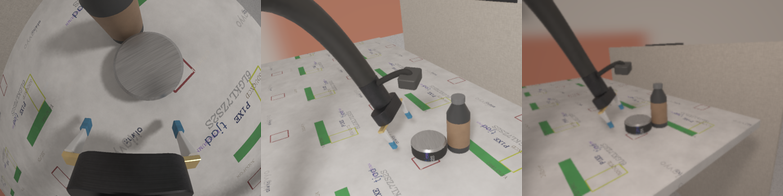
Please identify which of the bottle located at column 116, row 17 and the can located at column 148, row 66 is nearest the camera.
the bottle
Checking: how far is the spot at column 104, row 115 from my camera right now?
7.7 in
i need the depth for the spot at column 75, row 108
8.0 in
